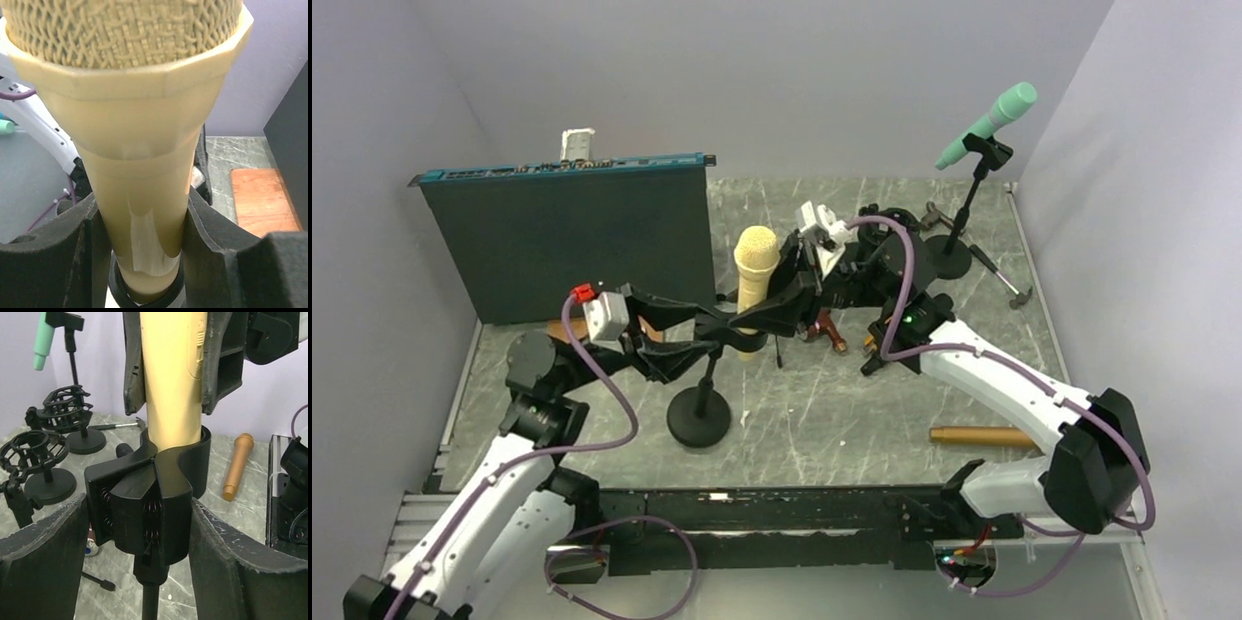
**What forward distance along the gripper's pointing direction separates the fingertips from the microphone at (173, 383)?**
4.2 cm

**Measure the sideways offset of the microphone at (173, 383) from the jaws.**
Right: 1.7 cm

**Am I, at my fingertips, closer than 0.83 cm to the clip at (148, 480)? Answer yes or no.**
No

